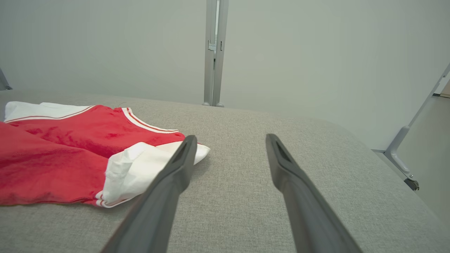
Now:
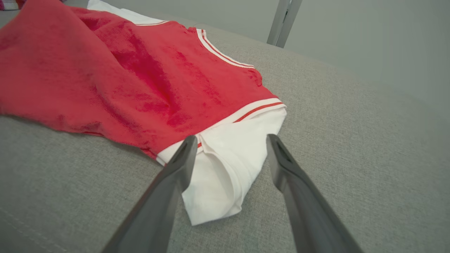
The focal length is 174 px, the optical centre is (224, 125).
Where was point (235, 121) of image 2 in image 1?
hidden
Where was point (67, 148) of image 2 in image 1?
out of view
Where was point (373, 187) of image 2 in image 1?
[289, 228]
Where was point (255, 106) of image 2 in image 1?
hidden
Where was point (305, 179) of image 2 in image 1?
on the gripper
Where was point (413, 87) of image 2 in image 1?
[329, 107]
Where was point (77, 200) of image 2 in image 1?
out of view
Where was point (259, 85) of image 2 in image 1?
hidden
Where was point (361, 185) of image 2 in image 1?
[279, 230]
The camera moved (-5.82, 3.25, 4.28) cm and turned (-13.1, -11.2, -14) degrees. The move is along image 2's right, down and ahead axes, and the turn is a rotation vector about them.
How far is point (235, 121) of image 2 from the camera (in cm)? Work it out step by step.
Match in image 1: hidden, so can't triangulate
Depth by eye ≈ 18.7 cm
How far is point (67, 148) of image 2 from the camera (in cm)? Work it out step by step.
Match in image 1: out of view, so can't triangulate
Depth by eye ≈ 15.6 cm
